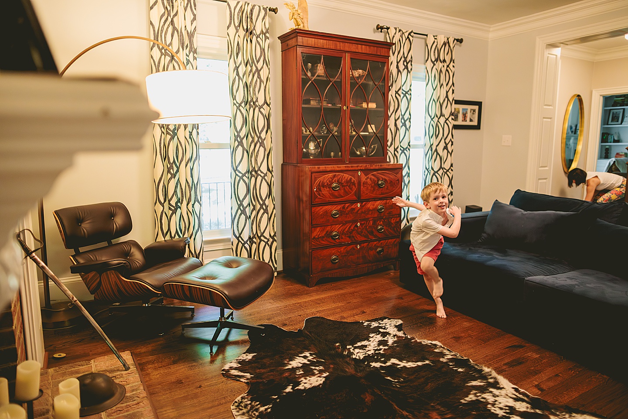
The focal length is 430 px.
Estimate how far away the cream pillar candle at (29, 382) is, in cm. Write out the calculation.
Edge pixels: (29, 360), (26, 400)
Actual span ≈ 8.5 cm
Apparent span = √((29 - 26)² + (400 - 360)²) = 40 px
Depth = focal length · actual span / apparent span = 430 · 8.5 / 40 = 91.4 cm
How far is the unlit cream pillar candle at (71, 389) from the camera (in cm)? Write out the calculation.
Edge pixels: (59, 383), (79, 404)
Actual span ≈ 8.6 cm
Apparent span = √((79 - 59)² + (404 - 383)²) = 29 px
Depth = focal length · actual span / apparent span = 430 · 8.6 / 29 = 127.5 cm
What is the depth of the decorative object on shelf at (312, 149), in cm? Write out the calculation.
Edge pixels: (311, 137), (311, 158)
Actual span ≈ 18.1 cm
Apparent span = 158 - 137 = 21 px
Depth = focal length · actual span / apparent span = 430 · 18.1 / 21 = 370.6 cm
